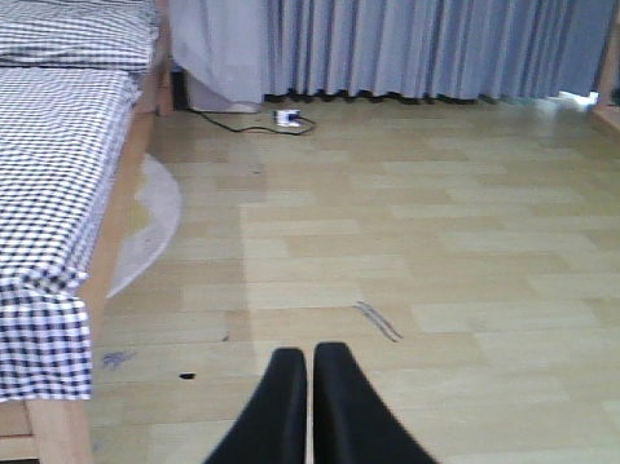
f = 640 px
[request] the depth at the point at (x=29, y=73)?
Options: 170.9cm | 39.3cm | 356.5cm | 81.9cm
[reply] 170.9cm
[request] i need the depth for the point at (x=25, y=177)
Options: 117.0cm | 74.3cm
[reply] 117.0cm
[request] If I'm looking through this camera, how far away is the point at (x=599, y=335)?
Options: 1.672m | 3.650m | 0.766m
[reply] 1.672m
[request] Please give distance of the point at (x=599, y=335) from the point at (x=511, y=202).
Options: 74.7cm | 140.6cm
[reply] 74.7cm
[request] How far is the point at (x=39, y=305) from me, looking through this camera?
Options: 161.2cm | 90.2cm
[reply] 90.2cm
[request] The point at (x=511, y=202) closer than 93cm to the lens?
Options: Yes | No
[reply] No
